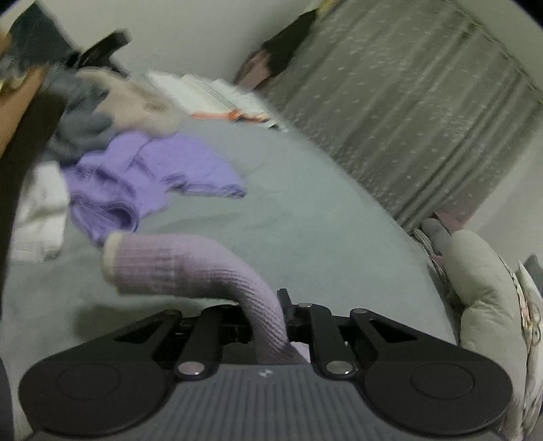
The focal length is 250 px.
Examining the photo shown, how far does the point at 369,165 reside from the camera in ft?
7.098

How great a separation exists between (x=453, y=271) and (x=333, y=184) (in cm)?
63.7

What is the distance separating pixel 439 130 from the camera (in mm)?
1773

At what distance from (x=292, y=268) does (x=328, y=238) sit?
0.570 feet

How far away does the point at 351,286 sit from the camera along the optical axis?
16.28 inches

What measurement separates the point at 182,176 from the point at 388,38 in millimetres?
2594

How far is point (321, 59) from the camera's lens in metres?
2.012

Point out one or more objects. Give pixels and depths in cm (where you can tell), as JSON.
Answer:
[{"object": "purple knit garment", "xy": [146, 176], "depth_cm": 27.8}, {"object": "grey curtain", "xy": [407, 102], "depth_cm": 182.4}, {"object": "ribbed lilac sock", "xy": [190, 268]}, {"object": "pale cushion", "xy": [482, 288]}, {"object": "grey bedsheet", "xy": [288, 210], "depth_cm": 47.1}]

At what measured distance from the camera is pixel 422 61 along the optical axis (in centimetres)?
160.8

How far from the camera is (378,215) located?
1.004 meters

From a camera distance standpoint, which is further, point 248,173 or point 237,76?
point 237,76

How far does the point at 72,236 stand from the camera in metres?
0.176

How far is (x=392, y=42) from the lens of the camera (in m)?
1.663

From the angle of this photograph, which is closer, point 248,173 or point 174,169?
point 174,169

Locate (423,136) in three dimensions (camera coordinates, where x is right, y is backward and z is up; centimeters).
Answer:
(144.2, -186.5, 90.3)

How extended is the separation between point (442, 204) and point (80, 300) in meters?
2.614

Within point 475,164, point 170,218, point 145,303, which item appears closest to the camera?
point 145,303

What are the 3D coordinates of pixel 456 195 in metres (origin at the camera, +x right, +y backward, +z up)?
(1.817, -1.900, 0.382)
